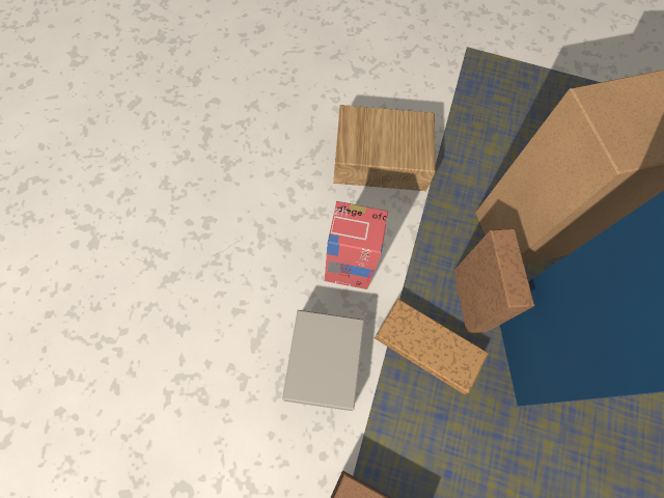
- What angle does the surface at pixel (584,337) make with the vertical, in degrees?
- 0 deg.
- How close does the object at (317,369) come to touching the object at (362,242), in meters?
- 0.027 meters.
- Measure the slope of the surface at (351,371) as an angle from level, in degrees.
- 1 deg.
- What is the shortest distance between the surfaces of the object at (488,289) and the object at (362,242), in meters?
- 0.060 meters.
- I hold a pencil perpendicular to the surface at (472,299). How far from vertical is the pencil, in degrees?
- 90 deg.
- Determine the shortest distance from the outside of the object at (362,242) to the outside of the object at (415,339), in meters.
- 0.022 meters.
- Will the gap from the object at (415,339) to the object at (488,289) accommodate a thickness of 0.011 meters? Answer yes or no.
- No.
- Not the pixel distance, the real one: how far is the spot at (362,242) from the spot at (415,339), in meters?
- 0.086 meters.
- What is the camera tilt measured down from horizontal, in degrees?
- 68 deg.
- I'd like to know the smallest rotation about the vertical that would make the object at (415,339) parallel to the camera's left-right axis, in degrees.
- 32 deg.
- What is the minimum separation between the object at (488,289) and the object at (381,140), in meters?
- 0.067 meters.
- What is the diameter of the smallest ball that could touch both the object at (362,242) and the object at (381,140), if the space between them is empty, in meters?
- 0.053 meters.
